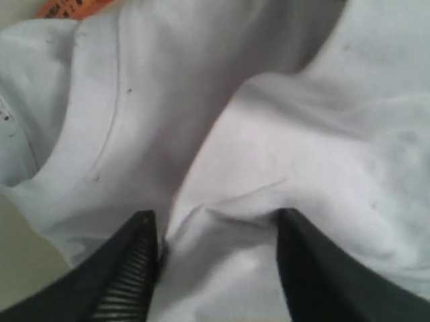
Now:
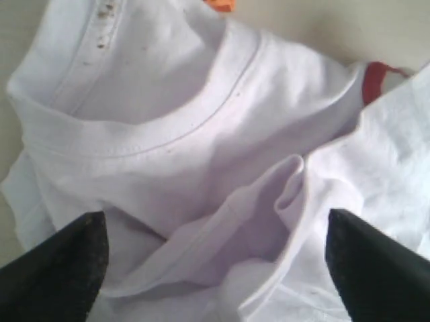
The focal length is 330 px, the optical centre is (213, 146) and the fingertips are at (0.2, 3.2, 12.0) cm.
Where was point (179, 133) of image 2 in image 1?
[90, 161]
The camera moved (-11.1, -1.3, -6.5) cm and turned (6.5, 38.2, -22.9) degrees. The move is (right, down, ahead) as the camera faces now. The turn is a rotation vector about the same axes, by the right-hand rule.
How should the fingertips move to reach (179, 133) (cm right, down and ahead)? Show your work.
Match in image 1: (90, 161)
Lens distortion: small
Corrected for the turn = (90, 161) rotated by (-6.5, -38.2, 22.9) degrees = (-322, 69)
Parallax in x = -322 - 179 = -501 px
Pixels from centre = -322 - 213 = -535 px
Depth = (focal length * move right - pixels from centre * move ahead) / parallax = (330 * (-11.1) - (-535) * (-6.5)) / (-501) = (-3663 - 3477.5) / (-501) = -7140.5 / (-501) = 14.3 cm
Right of the camera = (x - centre x) * depth / focal length = (179 - 213) * 14.3 / 330 = -1.5 cm
Down from the camera = (y - centre y) * depth / focal length = (133 - 146) * 14.3 / 330 = -0.6 cm
Offset = (right, down, depth) - fingertips = (-1.5, -0.6, 14.3) - (0.2, 3.2, 12.0) = (-1.7, -3.8, 2.3) cm
Between the fingers? no
